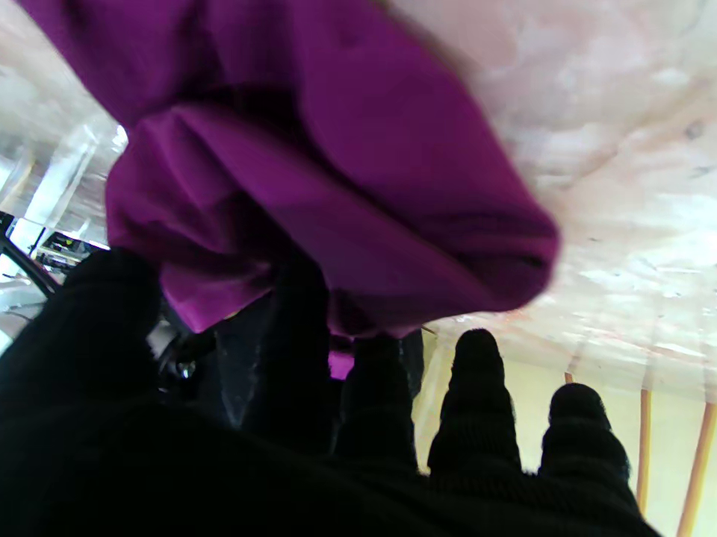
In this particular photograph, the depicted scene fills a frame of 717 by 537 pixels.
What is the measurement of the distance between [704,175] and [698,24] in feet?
0.15

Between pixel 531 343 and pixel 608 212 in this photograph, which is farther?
pixel 531 343

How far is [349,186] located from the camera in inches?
4.00

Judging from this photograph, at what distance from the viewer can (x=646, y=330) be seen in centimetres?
22.7

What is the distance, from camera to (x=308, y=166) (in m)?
0.10

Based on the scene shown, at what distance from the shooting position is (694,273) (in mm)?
143

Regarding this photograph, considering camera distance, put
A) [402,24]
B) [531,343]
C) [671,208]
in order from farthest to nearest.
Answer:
1. [531,343]
2. [671,208]
3. [402,24]

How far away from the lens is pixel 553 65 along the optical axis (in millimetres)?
79

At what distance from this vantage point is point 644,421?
48.5 cm

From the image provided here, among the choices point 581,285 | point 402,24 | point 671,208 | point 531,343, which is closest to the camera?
point 402,24

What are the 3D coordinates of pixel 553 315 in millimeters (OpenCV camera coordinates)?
(125, 30, 258)

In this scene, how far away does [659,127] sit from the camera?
3.35 inches

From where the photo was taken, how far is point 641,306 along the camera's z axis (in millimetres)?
193

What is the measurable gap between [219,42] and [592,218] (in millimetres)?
117

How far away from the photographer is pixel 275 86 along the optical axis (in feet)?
0.30

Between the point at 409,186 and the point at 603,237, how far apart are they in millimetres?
82

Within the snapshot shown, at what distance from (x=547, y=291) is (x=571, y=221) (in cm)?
8.8

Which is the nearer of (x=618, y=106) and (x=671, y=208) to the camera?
(x=618, y=106)

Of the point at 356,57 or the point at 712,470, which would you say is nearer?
the point at 356,57

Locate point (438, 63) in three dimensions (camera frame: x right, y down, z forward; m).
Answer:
(0.016, -0.042, 0.082)

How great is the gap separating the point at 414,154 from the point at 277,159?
0.03 m

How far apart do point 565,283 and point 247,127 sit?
0.16 m

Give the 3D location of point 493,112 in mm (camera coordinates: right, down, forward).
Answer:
(32, -37, 96)
